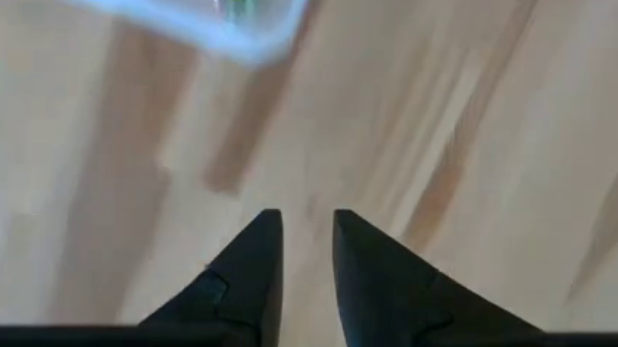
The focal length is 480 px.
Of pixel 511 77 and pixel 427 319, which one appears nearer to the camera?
pixel 427 319

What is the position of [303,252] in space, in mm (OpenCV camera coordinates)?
(-3, 41, 255)

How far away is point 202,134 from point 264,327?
0.177 m

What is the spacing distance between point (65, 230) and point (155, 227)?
0.148 feet

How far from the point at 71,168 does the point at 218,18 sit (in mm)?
103

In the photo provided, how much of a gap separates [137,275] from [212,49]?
12.3 cm

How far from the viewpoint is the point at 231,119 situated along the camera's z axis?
233 millimetres

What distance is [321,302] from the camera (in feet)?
0.862

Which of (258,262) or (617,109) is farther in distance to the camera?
(617,109)

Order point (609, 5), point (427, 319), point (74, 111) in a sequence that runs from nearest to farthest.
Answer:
point (427, 319) < point (74, 111) < point (609, 5)

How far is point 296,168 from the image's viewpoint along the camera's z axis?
244 mm

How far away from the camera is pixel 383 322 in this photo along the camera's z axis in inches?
2.89

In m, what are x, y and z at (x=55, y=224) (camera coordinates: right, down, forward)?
(-0.128, 0.026, 0.231)

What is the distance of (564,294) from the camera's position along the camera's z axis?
28.5cm

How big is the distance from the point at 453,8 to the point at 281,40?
8.7cm

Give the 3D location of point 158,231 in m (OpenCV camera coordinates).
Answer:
(-0.078, 0.030, 0.240)

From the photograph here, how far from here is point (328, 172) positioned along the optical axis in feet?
0.811

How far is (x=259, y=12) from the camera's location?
0.724 feet

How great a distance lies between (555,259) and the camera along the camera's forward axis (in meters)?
0.279

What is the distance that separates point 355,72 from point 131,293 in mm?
162

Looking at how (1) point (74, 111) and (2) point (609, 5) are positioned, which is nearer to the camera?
(1) point (74, 111)

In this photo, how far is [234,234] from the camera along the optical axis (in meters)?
0.247

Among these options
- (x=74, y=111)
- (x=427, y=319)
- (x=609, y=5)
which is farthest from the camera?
(x=609, y=5)
